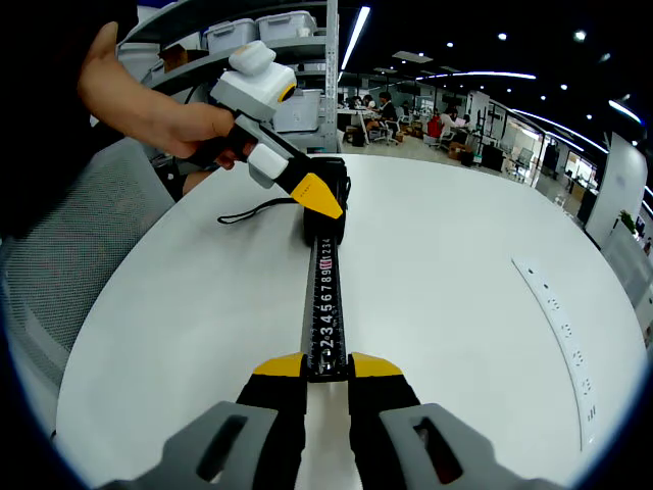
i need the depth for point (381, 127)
380.2 centimetres
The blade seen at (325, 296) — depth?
15.4 centimetres
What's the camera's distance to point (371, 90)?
470.0 centimetres
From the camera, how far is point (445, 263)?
22.1 centimetres
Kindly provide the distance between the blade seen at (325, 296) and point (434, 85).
691.5 centimetres
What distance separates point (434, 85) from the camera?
420.5 centimetres
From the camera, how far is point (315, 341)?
12.4 centimetres
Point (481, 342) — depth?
14.4 centimetres
